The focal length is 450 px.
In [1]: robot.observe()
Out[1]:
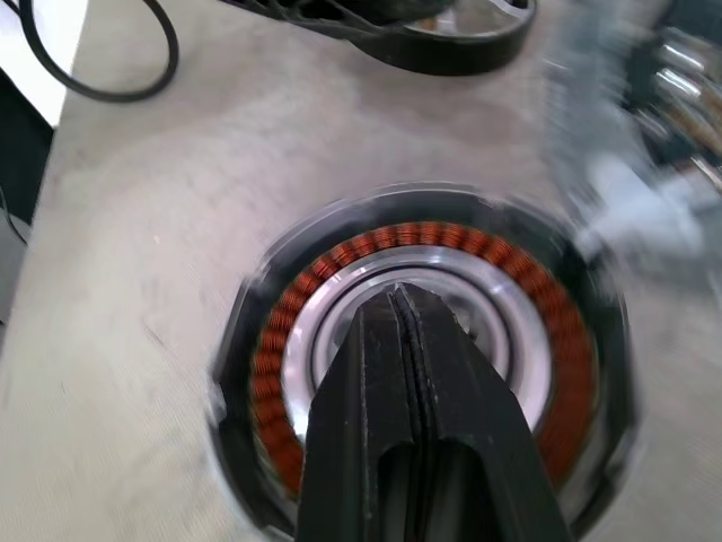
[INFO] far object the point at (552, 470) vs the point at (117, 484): The point at (117, 484).
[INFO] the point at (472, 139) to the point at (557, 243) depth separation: 6.2 cm.
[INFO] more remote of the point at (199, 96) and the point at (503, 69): The point at (199, 96).
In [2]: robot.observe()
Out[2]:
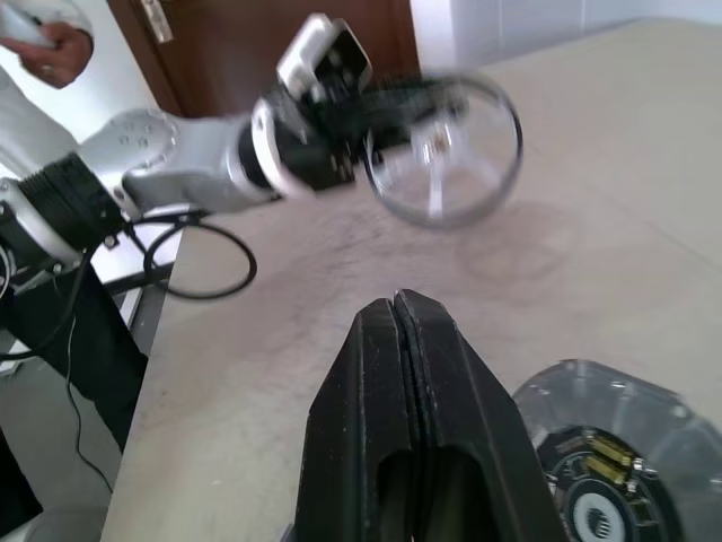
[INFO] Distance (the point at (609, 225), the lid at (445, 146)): 18.6 cm.
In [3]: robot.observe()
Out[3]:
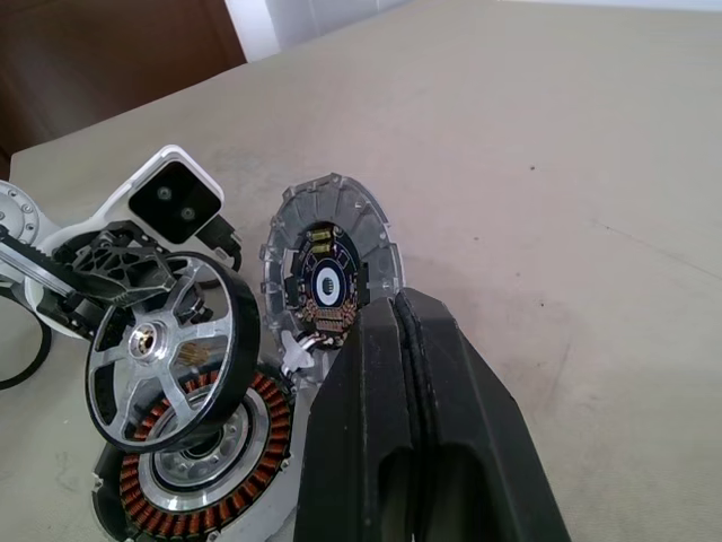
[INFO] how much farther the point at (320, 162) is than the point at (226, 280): 25.5 cm.
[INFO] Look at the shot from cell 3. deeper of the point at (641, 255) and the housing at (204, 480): The point at (641, 255).
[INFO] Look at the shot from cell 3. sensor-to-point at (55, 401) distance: 27.6 cm.
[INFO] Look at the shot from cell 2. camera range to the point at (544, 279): 31.2 cm.
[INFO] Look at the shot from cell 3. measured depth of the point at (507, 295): 25.3 cm.
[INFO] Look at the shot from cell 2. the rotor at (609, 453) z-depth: 12.6 cm.
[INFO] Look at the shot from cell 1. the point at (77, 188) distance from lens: 22.1 cm.
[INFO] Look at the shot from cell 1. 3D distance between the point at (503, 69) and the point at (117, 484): 21.3 cm.
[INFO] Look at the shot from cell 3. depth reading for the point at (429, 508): 6.3 cm.
